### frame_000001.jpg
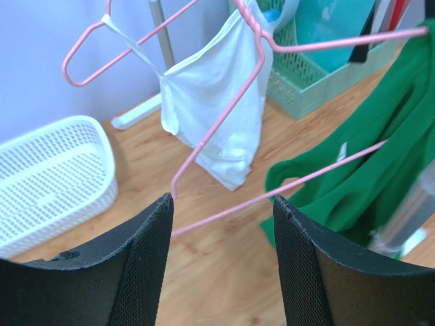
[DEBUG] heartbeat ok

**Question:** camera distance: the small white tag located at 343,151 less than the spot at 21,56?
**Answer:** Yes

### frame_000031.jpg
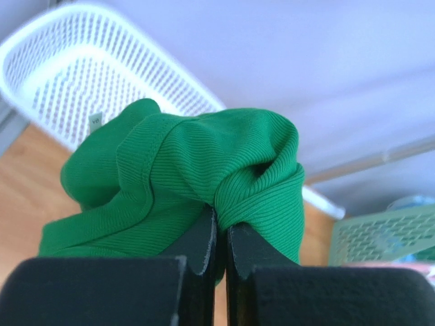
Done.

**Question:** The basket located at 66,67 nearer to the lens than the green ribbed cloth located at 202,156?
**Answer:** No

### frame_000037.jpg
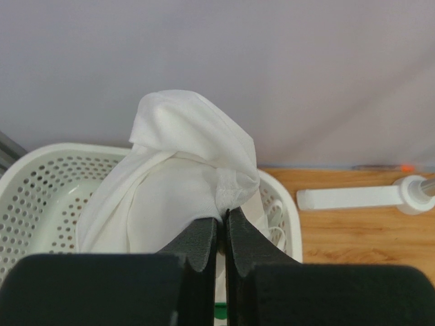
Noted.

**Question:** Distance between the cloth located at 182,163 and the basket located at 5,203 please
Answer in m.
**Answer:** Approx. 0.307 m

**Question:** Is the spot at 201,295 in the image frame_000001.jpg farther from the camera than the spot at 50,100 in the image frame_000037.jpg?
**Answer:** Yes

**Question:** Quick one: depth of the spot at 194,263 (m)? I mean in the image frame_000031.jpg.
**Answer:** Approx. 0.071 m

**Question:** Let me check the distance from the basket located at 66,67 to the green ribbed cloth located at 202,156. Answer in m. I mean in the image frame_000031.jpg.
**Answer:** Approx. 0.494 m

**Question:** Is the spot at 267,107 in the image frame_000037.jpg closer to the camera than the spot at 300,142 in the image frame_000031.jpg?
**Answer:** Yes

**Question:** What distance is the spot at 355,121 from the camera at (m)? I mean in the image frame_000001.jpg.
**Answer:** Approx. 0.233 m

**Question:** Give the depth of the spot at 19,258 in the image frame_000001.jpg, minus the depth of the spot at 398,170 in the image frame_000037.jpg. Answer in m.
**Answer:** 0.107 m

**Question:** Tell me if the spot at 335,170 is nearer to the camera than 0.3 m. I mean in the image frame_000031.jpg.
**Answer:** No

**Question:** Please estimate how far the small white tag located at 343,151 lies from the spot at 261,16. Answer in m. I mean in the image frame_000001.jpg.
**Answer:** Approx. 0.329 m

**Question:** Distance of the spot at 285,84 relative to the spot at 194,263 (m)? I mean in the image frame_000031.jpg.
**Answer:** Approx. 0.506 m

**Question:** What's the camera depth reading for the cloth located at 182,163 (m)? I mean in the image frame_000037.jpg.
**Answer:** Approx. 0.138 m

